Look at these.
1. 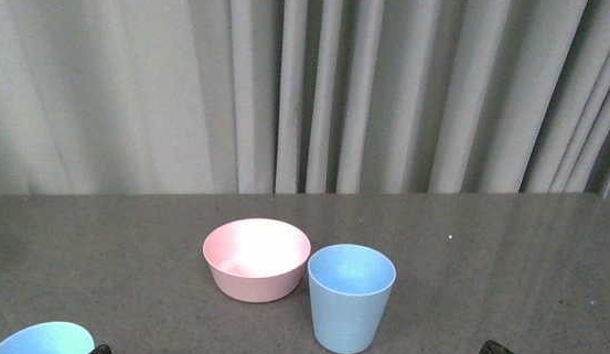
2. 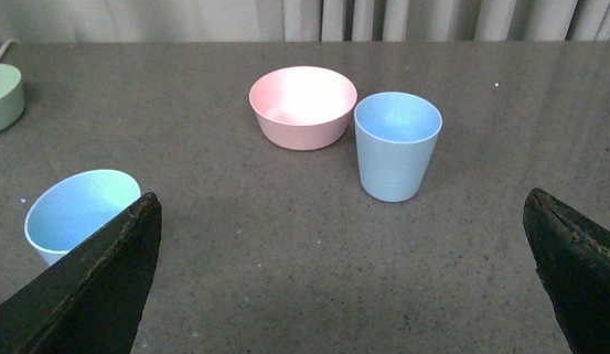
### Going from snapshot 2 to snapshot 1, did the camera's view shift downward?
no

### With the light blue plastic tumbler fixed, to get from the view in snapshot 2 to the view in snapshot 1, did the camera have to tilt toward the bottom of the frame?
no

